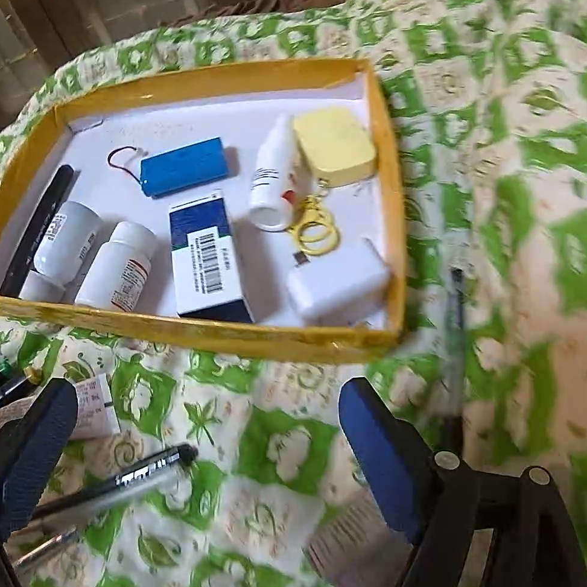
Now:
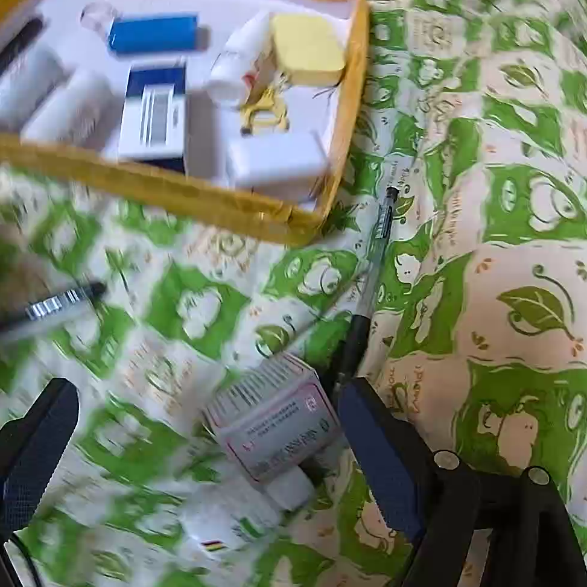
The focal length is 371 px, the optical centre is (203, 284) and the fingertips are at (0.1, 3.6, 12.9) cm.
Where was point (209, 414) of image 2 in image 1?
[314, 553]
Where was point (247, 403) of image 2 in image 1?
[351, 539]
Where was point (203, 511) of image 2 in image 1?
out of view
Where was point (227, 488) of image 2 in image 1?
out of view
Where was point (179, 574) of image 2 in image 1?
out of view
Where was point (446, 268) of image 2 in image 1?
[531, 358]
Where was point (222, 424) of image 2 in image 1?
[327, 566]
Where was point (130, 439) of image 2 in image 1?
[237, 586]
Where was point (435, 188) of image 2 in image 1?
[498, 261]
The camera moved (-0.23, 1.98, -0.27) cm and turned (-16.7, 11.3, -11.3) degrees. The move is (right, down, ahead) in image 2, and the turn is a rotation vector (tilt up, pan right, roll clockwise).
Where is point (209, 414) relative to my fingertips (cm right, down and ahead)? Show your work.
In image 1: (314, 553)
Lens distortion: too large to triangulate
Depth ≈ 14.7 cm
Right of the camera ≈ 0.2 cm
Down from the camera ≈ 5.4 cm
Offset = (right, down, depth) - fingertips = (0.2, 5.4, 14.7) - (0.1, 3.6, 12.9) = (0.1, 1.8, 1.8) cm
Is that point where the fingertips would close? no
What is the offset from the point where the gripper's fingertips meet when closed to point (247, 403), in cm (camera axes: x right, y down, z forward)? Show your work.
In image 1: (351, 539)
Lens distortion: too large to triangulate
Depth ≈ 14.0 cm
Right of the camera ≈ 1.7 cm
Down from the camera ≈ 4.7 cm
Offset = (right, down, depth) - fingertips = (1.7, 4.7, 14.0) - (0.1, 3.6, 12.9) = (1.6, 1.1, 1.1) cm
Is that point where the fingertips would close? maybe
